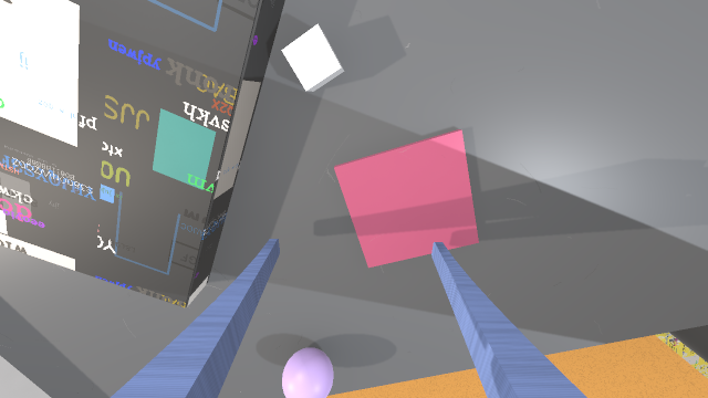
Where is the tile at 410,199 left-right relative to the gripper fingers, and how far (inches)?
1.3 in right
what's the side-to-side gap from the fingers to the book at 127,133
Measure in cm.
11.5 cm left
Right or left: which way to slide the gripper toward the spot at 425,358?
right
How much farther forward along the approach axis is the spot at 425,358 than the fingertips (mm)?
9 mm
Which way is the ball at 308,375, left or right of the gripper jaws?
left
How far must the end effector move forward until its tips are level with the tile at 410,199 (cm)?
0.9 cm
